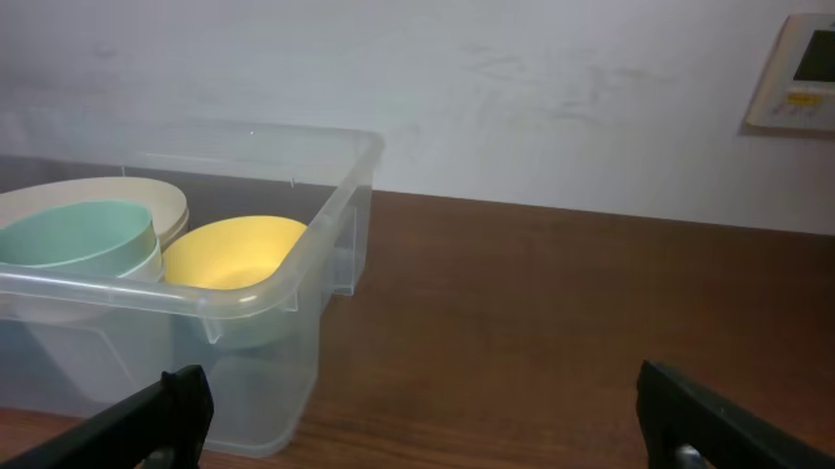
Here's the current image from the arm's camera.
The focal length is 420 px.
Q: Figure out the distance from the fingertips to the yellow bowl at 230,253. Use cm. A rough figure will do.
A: 33 centimeters
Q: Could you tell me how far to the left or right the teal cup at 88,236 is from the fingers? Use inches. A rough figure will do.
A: left by 8 inches
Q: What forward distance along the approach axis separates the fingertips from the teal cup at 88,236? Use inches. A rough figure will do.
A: 7 inches
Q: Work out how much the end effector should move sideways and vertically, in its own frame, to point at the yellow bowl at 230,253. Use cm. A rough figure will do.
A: left by 17 centimeters, then down by 10 centimeters
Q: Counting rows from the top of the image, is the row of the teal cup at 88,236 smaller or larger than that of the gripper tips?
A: smaller
